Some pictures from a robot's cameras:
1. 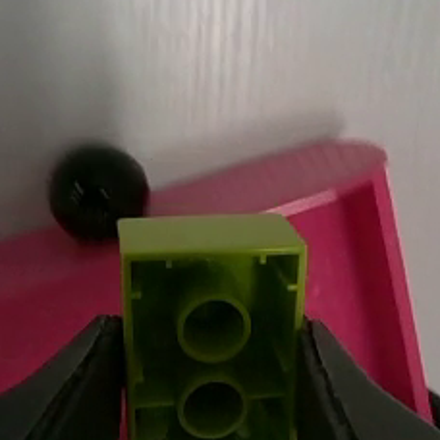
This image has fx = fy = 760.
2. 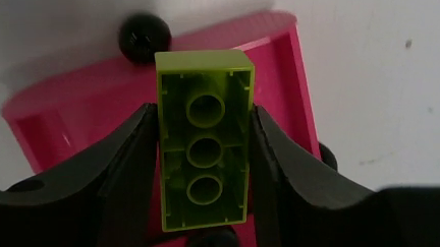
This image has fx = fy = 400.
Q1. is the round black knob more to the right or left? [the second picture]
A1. left

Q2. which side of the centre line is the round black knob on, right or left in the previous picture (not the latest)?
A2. left

